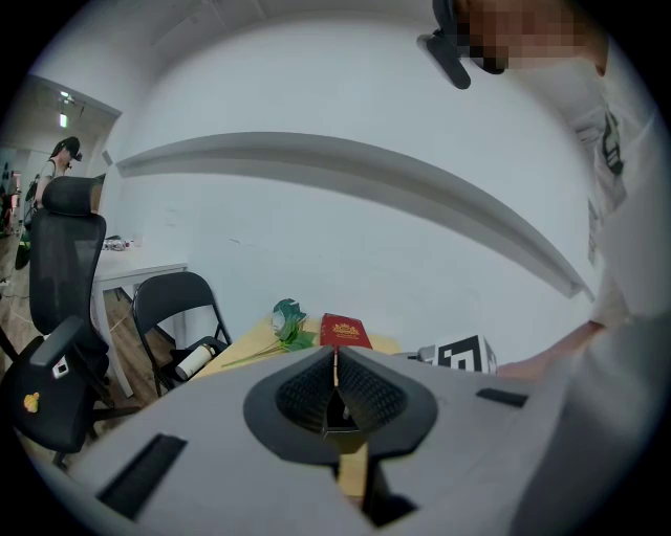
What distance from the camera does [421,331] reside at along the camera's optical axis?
704mm

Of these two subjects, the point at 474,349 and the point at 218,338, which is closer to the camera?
the point at 474,349

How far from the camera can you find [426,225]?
64.4 centimetres

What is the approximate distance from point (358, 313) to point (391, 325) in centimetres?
17.5

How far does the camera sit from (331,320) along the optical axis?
65.9 centimetres

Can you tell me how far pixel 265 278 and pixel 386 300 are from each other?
58.7 cm

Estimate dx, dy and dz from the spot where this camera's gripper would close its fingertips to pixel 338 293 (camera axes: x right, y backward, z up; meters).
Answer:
(0.002, -0.607, -0.064)

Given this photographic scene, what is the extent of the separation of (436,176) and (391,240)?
33.0 cm

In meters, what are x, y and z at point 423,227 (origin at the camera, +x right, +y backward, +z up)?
(0.391, -0.647, 0.182)

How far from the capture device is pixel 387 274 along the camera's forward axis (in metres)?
0.687

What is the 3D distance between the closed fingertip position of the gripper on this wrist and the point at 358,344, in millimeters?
478

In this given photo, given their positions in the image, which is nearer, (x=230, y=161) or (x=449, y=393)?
(x=449, y=393)

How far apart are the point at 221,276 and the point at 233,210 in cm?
36.5

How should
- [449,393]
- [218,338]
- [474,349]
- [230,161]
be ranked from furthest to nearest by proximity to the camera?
[218,338], [230,161], [474,349], [449,393]

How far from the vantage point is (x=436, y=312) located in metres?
0.686

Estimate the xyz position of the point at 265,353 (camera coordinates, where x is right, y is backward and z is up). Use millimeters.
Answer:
(-211, -420, -258)

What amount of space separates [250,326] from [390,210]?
3.036 feet

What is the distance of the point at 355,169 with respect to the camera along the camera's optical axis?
0.641 meters

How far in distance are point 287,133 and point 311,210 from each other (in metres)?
0.344

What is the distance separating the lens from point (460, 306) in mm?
671

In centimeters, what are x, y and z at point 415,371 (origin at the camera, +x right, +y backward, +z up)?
(3.8, -6.3, -5.0)

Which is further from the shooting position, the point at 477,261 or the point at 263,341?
the point at 477,261

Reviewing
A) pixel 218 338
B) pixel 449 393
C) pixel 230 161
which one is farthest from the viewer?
pixel 218 338

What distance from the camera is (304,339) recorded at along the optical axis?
0.459 m

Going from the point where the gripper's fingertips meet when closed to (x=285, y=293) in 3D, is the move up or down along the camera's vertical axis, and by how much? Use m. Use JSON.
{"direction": "down", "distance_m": 0.071}

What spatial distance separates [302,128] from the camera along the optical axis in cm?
48.8

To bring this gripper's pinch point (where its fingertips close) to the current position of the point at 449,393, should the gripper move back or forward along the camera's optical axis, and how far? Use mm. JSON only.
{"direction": "back", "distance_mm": 67}
